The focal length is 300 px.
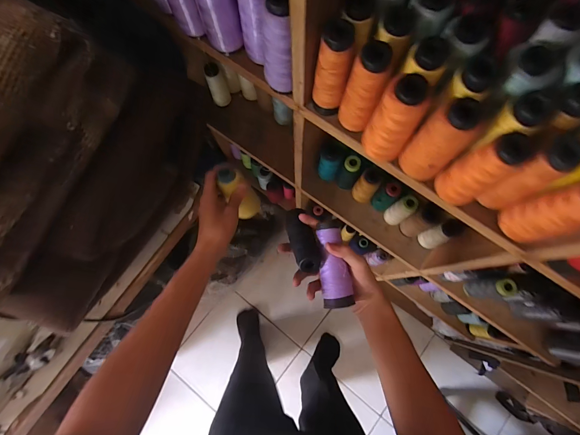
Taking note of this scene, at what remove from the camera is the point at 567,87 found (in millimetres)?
268

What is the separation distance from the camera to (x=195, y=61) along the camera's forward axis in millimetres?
659

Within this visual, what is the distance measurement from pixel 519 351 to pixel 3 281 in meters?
1.041

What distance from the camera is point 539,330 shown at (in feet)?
1.949

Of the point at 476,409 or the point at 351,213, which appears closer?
the point at 351,213

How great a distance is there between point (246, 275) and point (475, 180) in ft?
3.640

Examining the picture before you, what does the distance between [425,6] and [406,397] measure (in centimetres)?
43.8

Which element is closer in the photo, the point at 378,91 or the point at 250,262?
the point at 378,91

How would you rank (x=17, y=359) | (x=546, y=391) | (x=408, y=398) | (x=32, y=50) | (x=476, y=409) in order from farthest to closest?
(x=476, y=409) → (x=546, y=391) → (x=17, y=359) → (x=408, y=398) → (x=32, y=50)

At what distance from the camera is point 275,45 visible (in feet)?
1.078

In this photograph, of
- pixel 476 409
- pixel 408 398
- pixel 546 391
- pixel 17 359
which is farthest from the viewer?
pixel 476 409

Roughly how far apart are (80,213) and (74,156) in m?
0.074

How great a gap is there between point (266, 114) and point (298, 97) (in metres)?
0.373

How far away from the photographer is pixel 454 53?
0.279 metres

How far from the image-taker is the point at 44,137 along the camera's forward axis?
1.052 feet

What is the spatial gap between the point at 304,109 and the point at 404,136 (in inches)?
5.60

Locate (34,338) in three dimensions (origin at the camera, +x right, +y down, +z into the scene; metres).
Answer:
(-0.449, 0.214, 0.534)

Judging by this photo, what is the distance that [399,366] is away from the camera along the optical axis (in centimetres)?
37.7

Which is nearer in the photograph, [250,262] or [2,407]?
[2,407]

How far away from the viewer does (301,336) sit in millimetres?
1276

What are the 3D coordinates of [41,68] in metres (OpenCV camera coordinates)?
(-0.233, -0.141, 0.287)

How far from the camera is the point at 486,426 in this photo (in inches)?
44.72

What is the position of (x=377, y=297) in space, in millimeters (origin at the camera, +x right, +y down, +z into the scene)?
(121, 111, 405)
